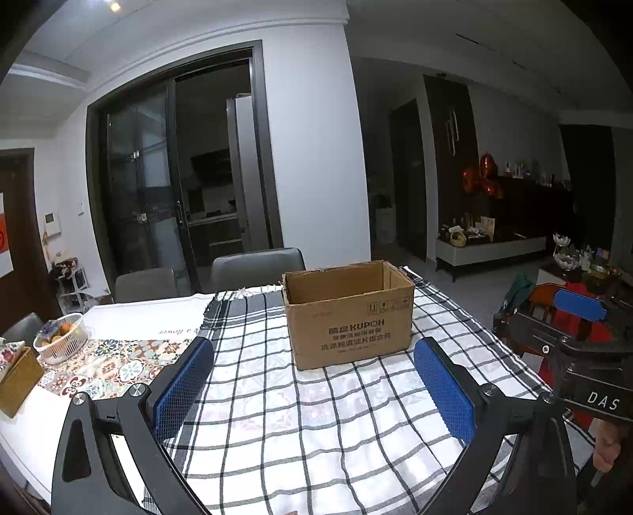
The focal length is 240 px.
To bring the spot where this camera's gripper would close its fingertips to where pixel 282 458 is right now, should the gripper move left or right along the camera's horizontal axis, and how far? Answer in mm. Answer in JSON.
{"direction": "left", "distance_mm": 43}

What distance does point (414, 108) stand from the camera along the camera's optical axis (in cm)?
230.9

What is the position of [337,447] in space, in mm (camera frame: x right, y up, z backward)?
(34, -252, -278)

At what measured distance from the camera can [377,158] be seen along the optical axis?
133.19 inches

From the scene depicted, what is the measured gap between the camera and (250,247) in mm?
1821

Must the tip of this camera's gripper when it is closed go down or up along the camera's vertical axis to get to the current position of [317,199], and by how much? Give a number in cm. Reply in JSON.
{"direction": "up", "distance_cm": 48.5}

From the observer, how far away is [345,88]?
127.9cm

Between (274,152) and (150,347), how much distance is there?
4.251ft

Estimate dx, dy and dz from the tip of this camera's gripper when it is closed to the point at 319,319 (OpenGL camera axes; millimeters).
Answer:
(9, -49, -273)

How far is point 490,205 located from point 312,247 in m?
2.310

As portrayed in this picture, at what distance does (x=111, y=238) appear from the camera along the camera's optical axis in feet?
4.989

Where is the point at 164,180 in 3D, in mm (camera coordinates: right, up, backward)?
(-1084, 645, -1447)

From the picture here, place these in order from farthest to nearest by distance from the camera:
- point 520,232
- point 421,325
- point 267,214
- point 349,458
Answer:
point 520,232, point 267,214, point 421,325, point 349,458

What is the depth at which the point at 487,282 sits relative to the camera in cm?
212.9

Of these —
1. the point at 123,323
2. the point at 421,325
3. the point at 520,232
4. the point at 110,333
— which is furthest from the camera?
the point at 520,232

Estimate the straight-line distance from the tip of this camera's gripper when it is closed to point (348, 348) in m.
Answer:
0.332

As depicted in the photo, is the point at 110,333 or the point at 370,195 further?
the point at 370,195

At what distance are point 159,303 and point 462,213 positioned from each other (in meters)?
2.911

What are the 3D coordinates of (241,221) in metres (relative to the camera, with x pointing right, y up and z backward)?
(-0.555, 0.370, -1.783)

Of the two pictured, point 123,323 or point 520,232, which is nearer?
point 123,323

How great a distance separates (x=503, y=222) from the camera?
2323 mm

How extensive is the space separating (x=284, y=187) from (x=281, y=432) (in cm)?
140.3

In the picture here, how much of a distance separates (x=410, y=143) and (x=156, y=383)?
3.358m

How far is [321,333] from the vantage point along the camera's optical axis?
41.5 centimetres

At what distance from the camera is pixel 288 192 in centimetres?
149.0

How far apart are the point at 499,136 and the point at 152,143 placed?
3778mm

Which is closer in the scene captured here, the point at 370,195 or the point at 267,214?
the point at 267,214
